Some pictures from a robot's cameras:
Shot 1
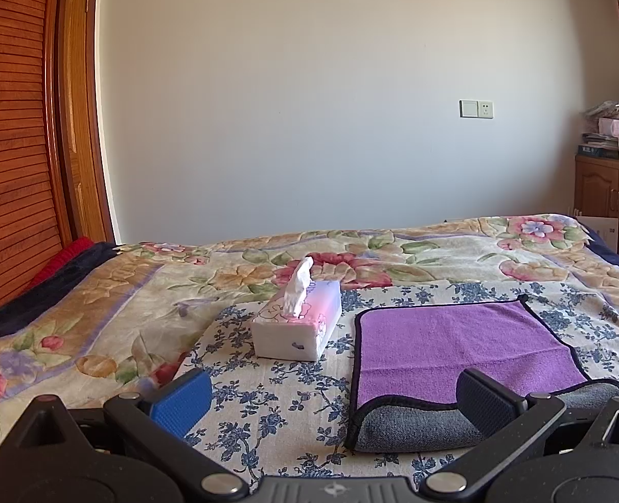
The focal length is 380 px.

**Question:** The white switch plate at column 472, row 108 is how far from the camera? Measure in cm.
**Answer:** 159.1 cm

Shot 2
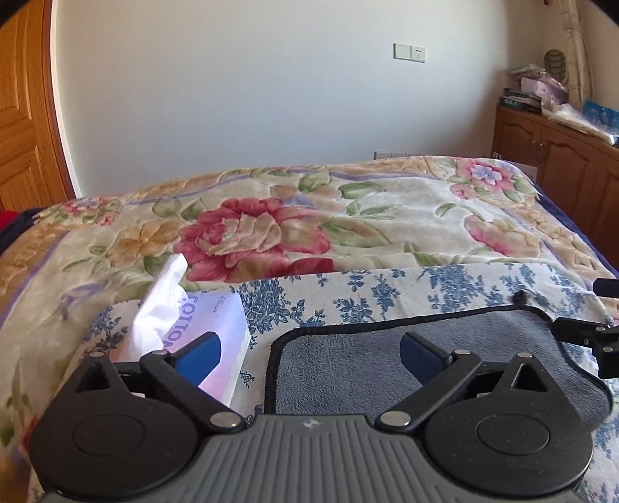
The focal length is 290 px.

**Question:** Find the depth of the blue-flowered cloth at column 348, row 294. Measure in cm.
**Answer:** 30.5 cm

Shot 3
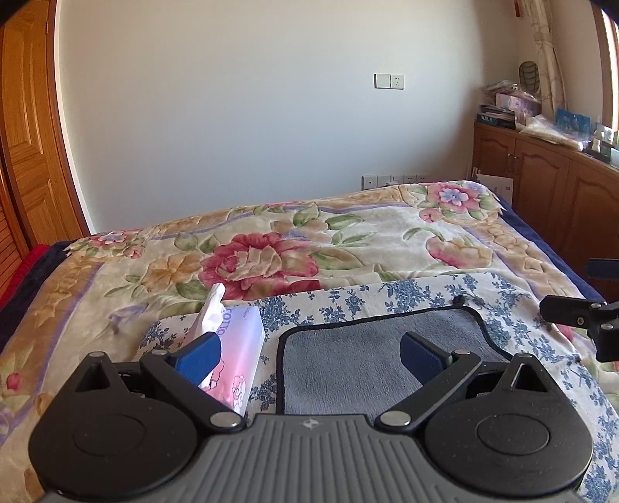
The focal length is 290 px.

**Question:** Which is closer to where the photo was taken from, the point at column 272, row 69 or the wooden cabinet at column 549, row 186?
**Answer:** the wooden cabinet at column 549, row 186

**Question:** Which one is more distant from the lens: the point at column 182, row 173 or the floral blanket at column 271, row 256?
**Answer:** the point at column 182, row 173

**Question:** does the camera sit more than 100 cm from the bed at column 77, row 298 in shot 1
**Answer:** no

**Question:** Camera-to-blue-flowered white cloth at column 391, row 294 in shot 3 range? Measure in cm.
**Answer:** 45.2 cm

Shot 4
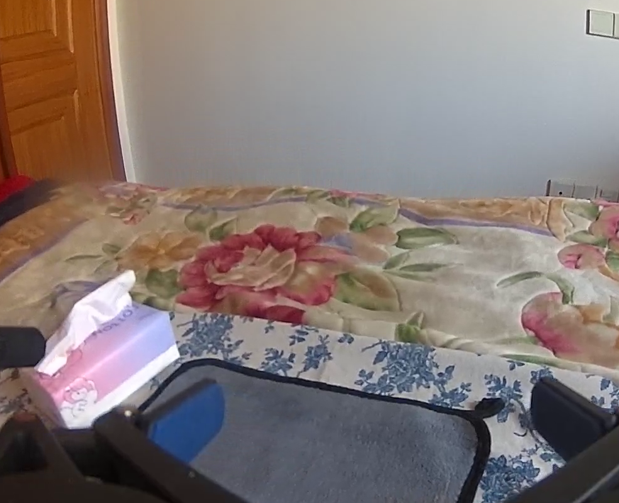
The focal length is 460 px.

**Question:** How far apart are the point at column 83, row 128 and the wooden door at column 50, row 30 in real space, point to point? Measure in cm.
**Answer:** 43.6 cm

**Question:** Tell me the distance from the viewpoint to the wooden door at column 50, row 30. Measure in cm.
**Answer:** 142.3 cm

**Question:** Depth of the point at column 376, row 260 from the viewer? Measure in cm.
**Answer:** 67.8 cm

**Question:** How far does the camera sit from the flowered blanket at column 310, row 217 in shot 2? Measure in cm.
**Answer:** 49.5 cm

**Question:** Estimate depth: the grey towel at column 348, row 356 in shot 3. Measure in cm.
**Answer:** 35.0 cm

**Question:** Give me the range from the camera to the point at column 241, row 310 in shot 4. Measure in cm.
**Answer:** 57.8 cm

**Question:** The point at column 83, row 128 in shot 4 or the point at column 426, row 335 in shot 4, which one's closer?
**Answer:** the point at column 426, row 335 in shot 4

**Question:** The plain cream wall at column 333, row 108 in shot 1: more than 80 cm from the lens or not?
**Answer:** yes

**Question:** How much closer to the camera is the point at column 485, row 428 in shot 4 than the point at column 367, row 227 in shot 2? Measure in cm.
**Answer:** 14.6 cm

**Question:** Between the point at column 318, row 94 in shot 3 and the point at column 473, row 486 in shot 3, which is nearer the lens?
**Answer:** the point at column 473, row 486 in shot 3

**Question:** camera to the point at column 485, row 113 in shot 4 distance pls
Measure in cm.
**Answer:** 136.9 cm

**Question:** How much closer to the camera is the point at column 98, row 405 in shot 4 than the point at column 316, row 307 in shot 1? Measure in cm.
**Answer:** 11.6 cm

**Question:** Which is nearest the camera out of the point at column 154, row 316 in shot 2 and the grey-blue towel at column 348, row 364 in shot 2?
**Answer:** the point at column 154, row 316 in shot 2

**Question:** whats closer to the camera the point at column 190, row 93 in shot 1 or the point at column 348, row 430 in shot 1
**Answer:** the point at column 348, row 430 in shot 1

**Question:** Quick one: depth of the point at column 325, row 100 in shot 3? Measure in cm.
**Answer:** 129.2 cm

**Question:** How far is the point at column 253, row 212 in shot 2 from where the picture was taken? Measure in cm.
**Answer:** 51.6 cm

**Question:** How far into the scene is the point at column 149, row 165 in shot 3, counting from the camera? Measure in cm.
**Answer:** 133.1 cm

